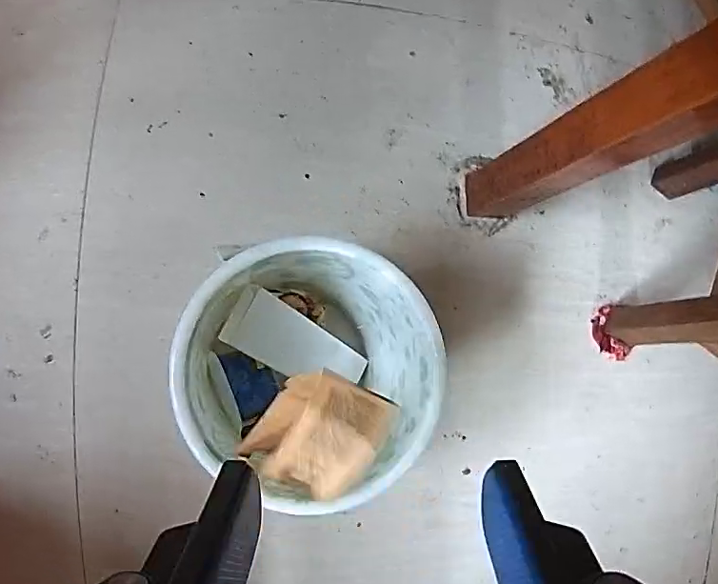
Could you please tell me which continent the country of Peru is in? Peru is in South America.
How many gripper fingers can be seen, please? Two
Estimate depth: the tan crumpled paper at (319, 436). 38.7cm
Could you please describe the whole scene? The view looks down at a pale floor with dark specks and thin seam lines, where a round, light-coloured bin holds a white box-like item, something blue and some tan, crumpled-looking material. Brown wooden furniture legs stand on the right, one with red material around its foot. Two dark gripper fingers reach in from the bottom edge.
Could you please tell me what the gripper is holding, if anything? The gripper is open and isn't holding anything between its fingers.
